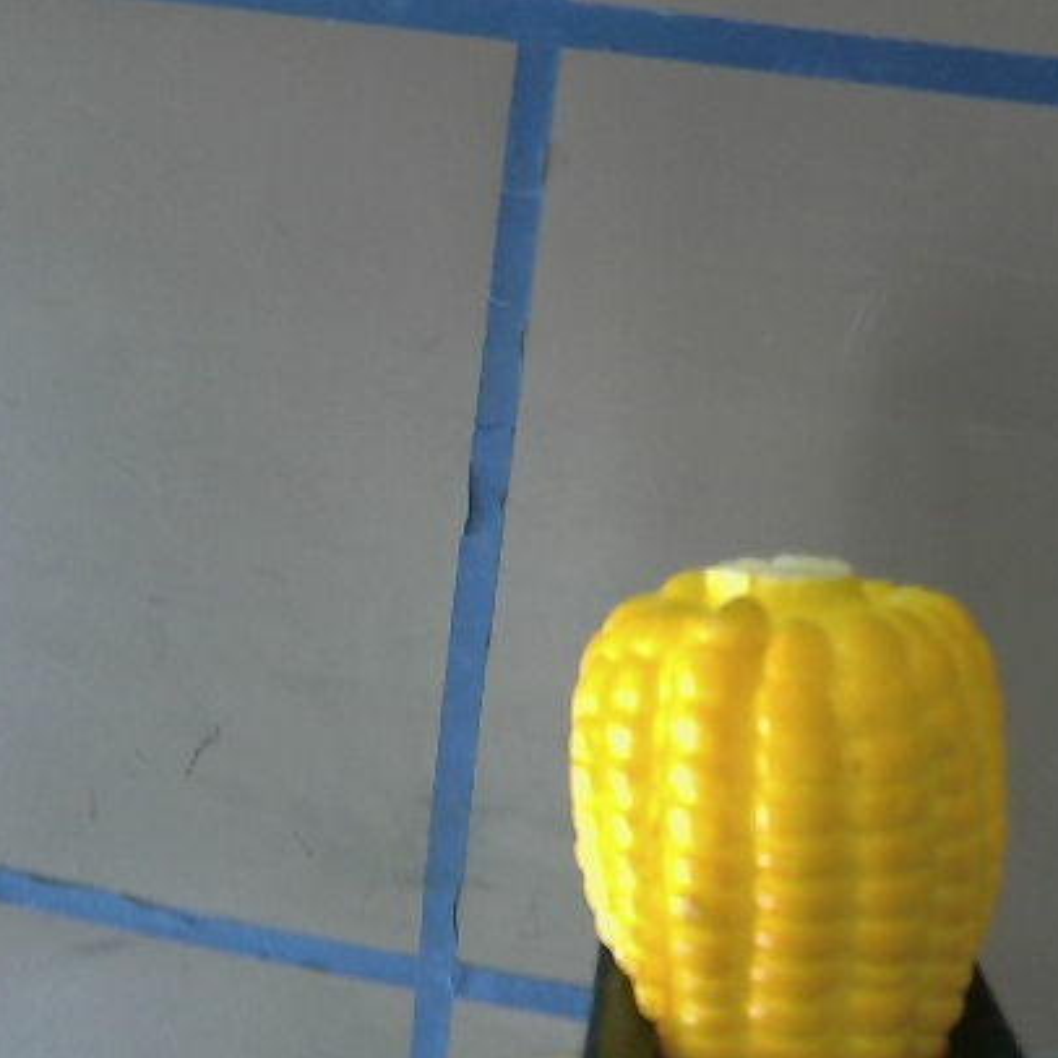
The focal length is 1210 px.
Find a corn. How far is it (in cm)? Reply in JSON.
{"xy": [790, 793], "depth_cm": 12.0}
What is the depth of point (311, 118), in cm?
27.8
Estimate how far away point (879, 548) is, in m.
0.279
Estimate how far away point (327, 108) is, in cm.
27.7
